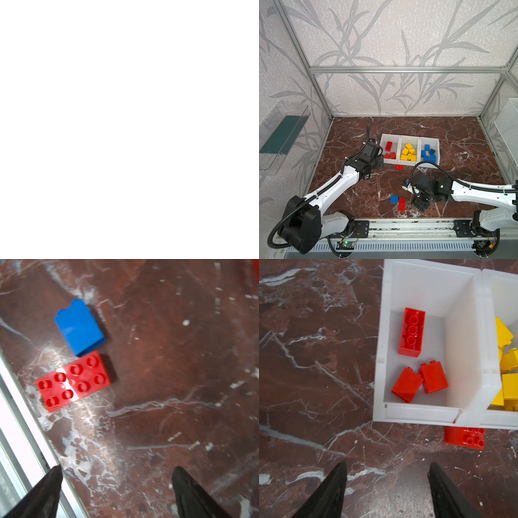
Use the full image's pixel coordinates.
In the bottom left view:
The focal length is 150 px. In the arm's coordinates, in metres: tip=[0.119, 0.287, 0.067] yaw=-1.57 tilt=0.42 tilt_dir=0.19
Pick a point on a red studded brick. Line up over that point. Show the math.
Red studded brick: at (73, 381)
Spot straight below the gripper: (118, 437)
Offset right in the picture ≈ -0.039 m
Offset up in the picture ≈ 0.055 m
Picture right, in the arm's axes = (cos(yaw), sin(yaw)) = (cos(-1.57), sin(-1.57)) = (0.001, -1.000)
Picture up, in the arm's axes = (-sin(yaw), cos(yaw)) = (1.000, 0.001)
Move = offset right × picture right + offset up × picture up = -0.039 × (0.001, -1.000) + 0.055 × (1.000, 0.001) = (0.055, 0.039) m
Target = tip + move = (0.119, 0.287) + (0.055, 0.039) = (0.174, 0.326) m
Distance to move = √(0.055² + 0.039²) = 0.067 m
Lined up before the move (within 0.02 m)? 0.067 ≥ 0.02, so no
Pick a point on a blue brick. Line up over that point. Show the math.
Blue brick: at (79, 326)
Spot straight below the gripper: (118, 437)
Offset right in the picture ≈ -0.035 m
Offset up in the picture ≈ 0.102 m
Picture right, in the arm's axes = (cos(yaw), sin(yaw)) = (cos(-1.57), sin(-1.57)) = (0.001, -1.000)
Picture up, in the arm's axes = (-sin(yaw), cos(yaw)) = (1.000, 0.001)
Move = offset right × picture right + offset up × picture up = -0.035 × (0.001, -1.000) + 0.102 × (1.000, 0.001) = (0.102, 0.035) m
Target = tip + move = (0.119, 0.287) + (0.102, 0.035) = (0.221, 0.322) m
Distance to move = √(0.102² + 0.035²) = 0.108 m
Lined up before the move (within 0.02 m)? 0.108 ≥ 0.02, so no
